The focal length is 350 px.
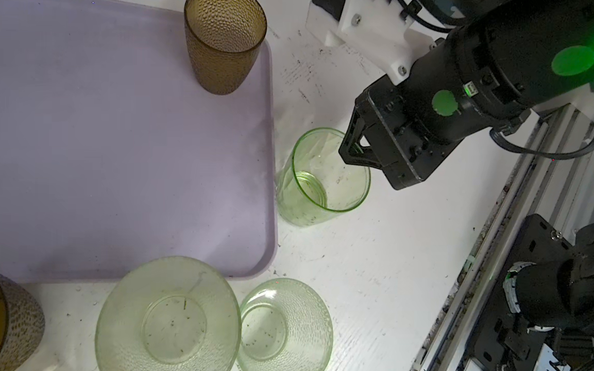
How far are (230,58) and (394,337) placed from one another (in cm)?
29.6

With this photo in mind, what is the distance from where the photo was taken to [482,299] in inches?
15.37

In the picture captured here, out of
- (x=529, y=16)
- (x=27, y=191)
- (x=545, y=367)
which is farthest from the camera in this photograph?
(x=545, y=367)

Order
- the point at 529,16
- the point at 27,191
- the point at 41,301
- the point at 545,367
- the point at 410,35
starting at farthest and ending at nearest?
the point at 545,367 > the point at 27,191 > the point at 41,301 > the point at 410,35 > the point at 529,16

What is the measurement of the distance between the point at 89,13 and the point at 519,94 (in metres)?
0.395

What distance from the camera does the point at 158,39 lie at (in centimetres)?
37.5

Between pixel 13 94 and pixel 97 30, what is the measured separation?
102 mm

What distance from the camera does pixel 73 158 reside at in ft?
1.012

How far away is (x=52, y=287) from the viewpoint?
10.73 inches

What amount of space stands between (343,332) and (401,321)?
0.216ft

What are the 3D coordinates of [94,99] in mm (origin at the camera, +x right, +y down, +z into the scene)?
(-198, -78, 332)

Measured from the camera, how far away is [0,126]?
298 mm

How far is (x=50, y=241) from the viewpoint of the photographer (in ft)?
0.924

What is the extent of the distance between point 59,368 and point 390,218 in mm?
335

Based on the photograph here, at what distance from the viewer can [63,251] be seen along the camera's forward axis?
0.282m

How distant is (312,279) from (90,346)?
0.655ft

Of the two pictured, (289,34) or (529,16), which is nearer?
(529,16)

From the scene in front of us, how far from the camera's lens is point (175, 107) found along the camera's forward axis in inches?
14.00

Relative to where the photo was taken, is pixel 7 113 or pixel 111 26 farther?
pixel 111 26

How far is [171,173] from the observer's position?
0.332 meters

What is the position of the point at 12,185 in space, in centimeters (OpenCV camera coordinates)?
(-24.4, 0.0, 28.6)

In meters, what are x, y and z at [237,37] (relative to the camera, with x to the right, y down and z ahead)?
(-0.064, -0.146, 0.372)

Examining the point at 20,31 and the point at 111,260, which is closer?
the point at 111,260
